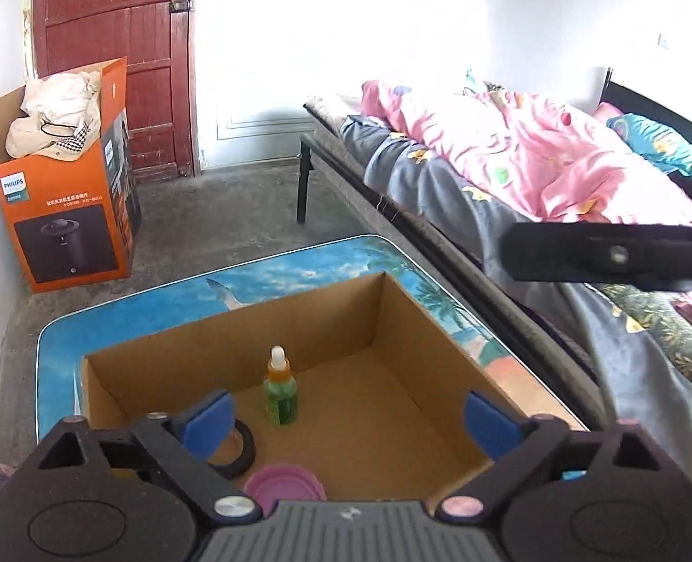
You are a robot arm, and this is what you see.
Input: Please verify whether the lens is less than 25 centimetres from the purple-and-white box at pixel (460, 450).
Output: This photo doesn't show any purple-and-white box.
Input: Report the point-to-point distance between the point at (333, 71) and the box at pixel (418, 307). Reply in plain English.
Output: Around 194.3 centimetres.
